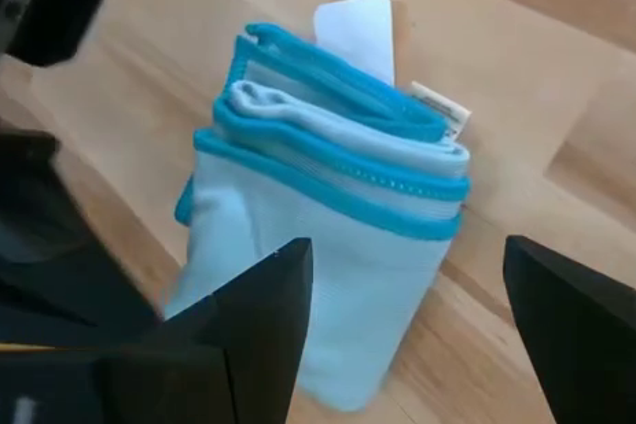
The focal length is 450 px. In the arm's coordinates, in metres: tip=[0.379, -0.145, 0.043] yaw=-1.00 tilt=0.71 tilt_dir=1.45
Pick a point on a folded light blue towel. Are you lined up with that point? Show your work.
Folded light blue towel: pixel (334, 206)
Spot straight below the gripper: (485, 245)
Gap right in the image ≈ -0.040 m
Gap up in the image ≈ 0.012 m
Image right, in the arm's axes = (cos(yaw), sin(yaw)) = (cos(-1.00), sin(-1.00)) = (0.540, -0.841)
Image up, in the arm's axes = (-sin(yaw), cos(yaw)) = (0.841, 0.540)
Move = gap right · image right + gap up · image up = -0.040 · (0.540, -0.841) + 0.012 · (0.841, 0.540) = (-0.012, 0.040) m
New position = tip + move = (0.379, -0.145) + (-0.012, 0.040) = (0.367, -0.105) m
Length of the move = √((-0.012)² + 0.040²) = 0.042 m
Lined up (within 0.02 m)? 0.042 ≥ 0.02, so no
